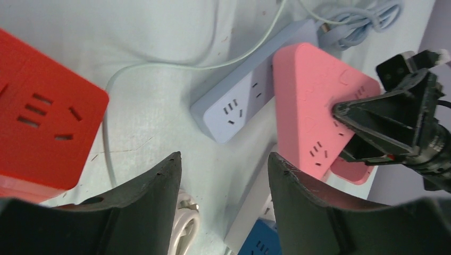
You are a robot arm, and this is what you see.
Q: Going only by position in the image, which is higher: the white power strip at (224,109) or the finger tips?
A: the white power strip at (224,109)
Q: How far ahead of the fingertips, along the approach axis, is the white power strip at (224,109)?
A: 2.7 in
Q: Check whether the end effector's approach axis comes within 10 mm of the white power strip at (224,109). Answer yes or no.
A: no
